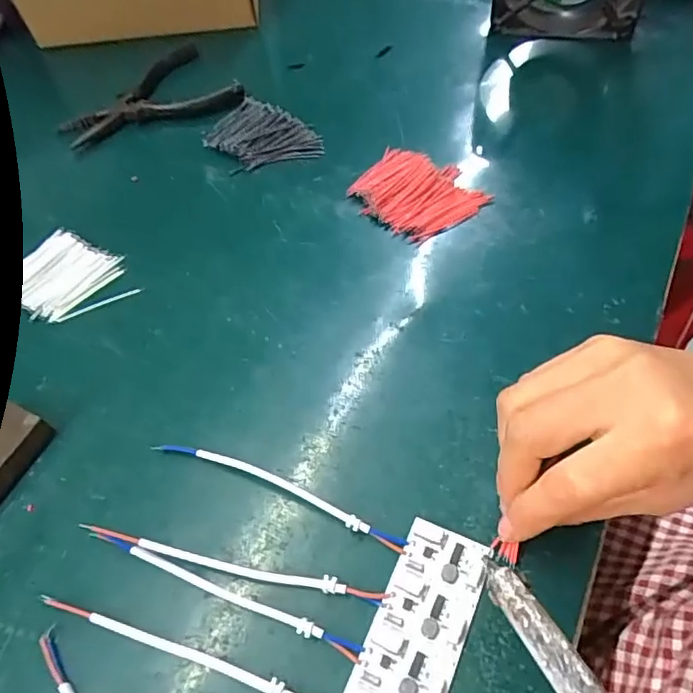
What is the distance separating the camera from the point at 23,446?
0.959 ft

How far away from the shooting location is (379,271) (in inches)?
13.94

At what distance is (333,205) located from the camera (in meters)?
0.387

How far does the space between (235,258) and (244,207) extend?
4.4 centimetres

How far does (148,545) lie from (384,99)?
14.96 inches

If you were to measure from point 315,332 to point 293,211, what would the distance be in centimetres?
10.4

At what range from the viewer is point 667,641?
31.6cm

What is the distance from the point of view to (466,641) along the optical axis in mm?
231

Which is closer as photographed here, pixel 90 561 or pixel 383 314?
pixel 90 561

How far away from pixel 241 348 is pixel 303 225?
0.343ft

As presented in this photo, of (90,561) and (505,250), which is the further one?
(505,250)

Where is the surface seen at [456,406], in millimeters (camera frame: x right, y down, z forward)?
(59, 32, 296)

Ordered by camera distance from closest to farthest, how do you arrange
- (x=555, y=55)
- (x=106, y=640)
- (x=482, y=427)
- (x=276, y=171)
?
(x=106, y=640), (x=482, y=427), (x=276, y=171), (x=555, y=55)

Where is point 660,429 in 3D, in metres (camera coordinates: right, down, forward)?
(0.109, 0.029, 0.190)

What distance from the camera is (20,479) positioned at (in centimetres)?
28.9

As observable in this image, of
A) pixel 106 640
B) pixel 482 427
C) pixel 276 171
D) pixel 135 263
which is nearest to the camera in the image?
pixel 106 640

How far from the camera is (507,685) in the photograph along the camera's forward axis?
0.733ft

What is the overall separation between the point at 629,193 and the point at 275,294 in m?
0.248

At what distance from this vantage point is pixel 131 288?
35.7 centimetres

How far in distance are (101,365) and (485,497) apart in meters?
0.230

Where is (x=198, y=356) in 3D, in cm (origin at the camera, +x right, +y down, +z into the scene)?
(-8.8, 0.6, 32.6)

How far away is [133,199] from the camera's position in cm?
39.9
